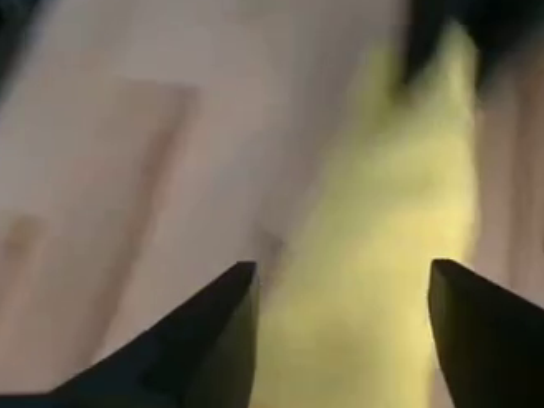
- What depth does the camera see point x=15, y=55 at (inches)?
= 9.6
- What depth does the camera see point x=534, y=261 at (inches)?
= 6.5
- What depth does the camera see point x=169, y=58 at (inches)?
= 8.9
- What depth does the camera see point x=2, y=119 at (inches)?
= 9.1
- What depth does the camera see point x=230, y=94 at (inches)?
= 8.4
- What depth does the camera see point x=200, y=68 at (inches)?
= 8.7
